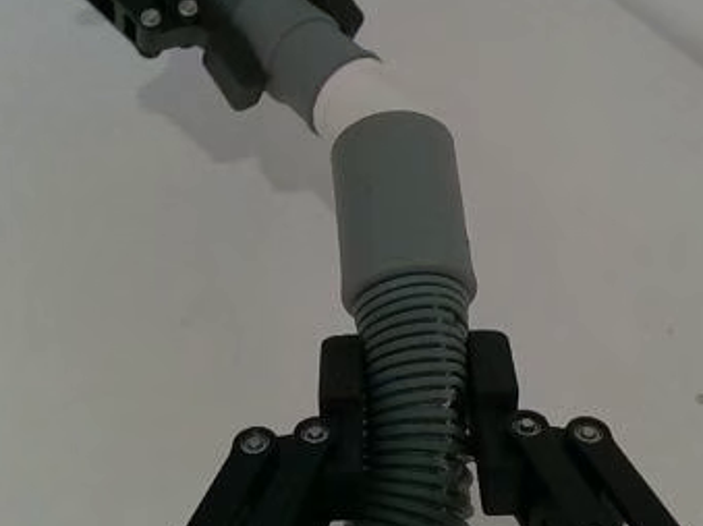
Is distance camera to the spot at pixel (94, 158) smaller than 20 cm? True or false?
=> false
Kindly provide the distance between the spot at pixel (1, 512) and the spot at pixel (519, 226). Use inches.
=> Going straight from the spot at pixel (1, 512) to the spot at pixel (519, 226) covers 8.7 in.
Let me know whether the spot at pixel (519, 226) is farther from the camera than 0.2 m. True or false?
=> true
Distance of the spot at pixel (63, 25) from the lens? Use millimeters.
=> The camera sees the spot at pixel (63, 25) at a depth of 408 mm.
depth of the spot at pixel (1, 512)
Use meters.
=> Measured from the camera, the spot at pixel (1, 512) is 0.255 m away.
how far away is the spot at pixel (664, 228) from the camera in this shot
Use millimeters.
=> In this image, the depth of the spot at pixel (664, 228) is roughly 344 mm.
